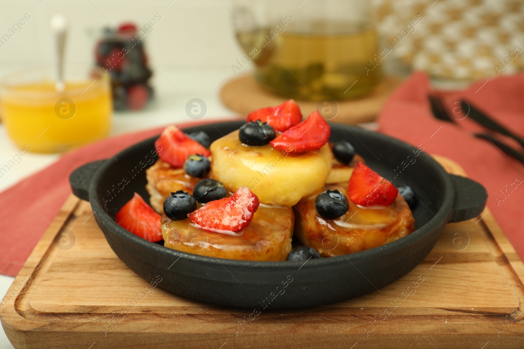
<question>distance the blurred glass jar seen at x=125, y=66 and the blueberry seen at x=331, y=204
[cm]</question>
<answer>Somewhere around 35.5 cm.</answer>
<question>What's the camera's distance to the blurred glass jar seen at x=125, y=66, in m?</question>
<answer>Around 0.690 m.</answer>
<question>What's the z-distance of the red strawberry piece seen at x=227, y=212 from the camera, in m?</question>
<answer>It's roughly 0.386 m from the lens.</answer>
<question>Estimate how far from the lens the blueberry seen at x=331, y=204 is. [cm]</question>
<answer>39.9 cm or so.</answer>
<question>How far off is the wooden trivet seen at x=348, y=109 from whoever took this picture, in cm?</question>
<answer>I'd estimate 68.5 cm.</answer>
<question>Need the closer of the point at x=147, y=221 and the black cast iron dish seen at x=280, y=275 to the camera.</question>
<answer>The black cast iron dish seen at x=280, y=275 is closer to the camera.</answer>
